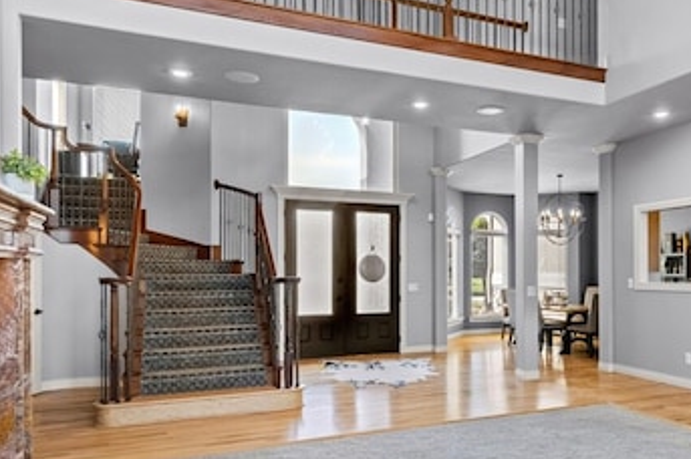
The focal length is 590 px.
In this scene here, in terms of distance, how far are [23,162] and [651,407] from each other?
488 cm

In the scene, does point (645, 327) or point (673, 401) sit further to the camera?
point (645, 327)

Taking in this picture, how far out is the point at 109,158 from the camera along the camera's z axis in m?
7.53

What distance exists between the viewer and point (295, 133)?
30.1 ft

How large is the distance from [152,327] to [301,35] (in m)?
3.30

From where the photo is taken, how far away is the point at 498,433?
416 centimetres

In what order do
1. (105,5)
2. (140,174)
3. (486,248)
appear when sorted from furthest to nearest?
(486,248), (140,174), (105,5)

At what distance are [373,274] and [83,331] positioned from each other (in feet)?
12.7

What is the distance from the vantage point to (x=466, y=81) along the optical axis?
503cm

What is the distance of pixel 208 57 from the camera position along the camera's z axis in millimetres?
4771

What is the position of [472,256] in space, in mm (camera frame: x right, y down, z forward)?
(2637, 570, 11819)

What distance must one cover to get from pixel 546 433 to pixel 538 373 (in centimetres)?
262

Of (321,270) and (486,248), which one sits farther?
(486,248)

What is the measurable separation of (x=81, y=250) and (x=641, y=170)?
6.48 m

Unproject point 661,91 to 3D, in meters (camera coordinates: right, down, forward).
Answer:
(2.78, -1.22, 4.87)

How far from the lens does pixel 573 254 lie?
11.9 m

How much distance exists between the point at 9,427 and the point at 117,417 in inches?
102

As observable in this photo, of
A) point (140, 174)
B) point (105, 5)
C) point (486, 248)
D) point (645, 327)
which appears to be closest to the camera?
point (105, 5)

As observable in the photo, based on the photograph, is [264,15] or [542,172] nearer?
[264,15]

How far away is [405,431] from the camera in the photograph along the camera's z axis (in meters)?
4.37

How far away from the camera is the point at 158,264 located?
7.15m

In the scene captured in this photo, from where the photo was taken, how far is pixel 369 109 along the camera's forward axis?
239 inches

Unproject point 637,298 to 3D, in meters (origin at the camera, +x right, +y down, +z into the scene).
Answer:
(3.41, 0.81, 6.37)
